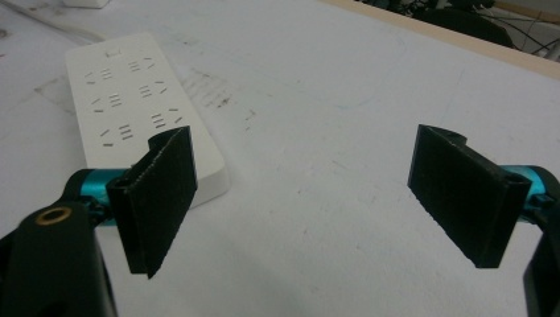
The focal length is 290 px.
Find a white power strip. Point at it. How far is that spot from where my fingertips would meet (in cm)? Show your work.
Where the fingertips would meet: pixel (302, 174), depth: about 11.2 cm
White power strip: pixel (132, 103), depth: about 24.1 cm
Forward = object depth - fingertip depth = 24.1 - 11.2 = 12.9 cm
Right of the fingertips: about -13.3 cm
Down from the fingertips: about -5.2 cm
Distance = sqrt(forward^2 + right^2 + down^2) = sqrt(12.9^2 + (-13.3)^2 + (-5.2)^2) = 19.2 cm
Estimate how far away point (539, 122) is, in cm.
28.4
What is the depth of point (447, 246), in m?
0.202
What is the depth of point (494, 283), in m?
0.187
